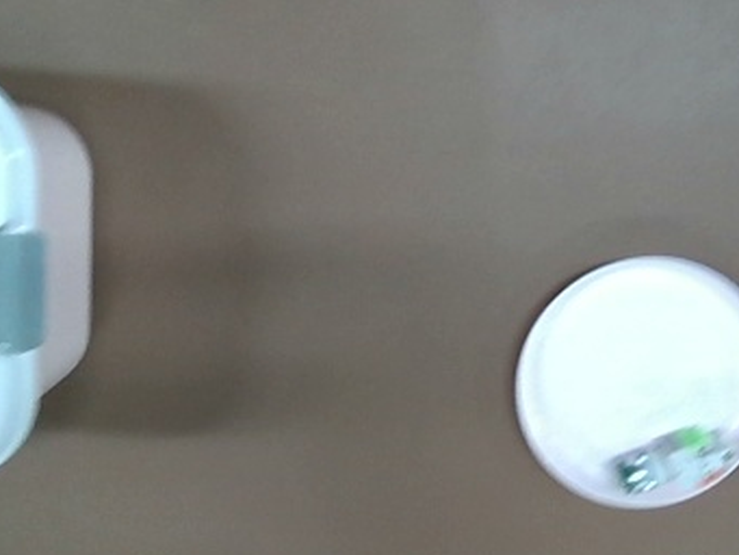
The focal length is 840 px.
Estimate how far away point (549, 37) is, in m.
0.58
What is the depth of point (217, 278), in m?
0.60
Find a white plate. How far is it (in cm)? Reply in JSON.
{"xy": [653, 347], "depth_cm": 61.1}
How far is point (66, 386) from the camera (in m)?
0.61
